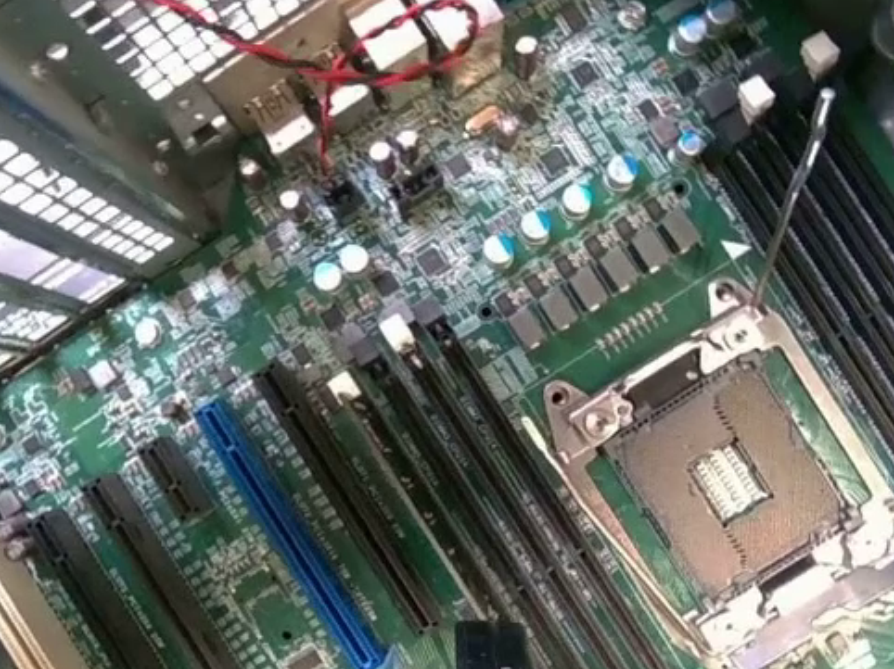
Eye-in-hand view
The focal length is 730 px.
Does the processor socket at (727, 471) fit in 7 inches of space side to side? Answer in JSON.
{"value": true}
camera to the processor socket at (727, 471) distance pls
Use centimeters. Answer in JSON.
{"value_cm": 21.1}
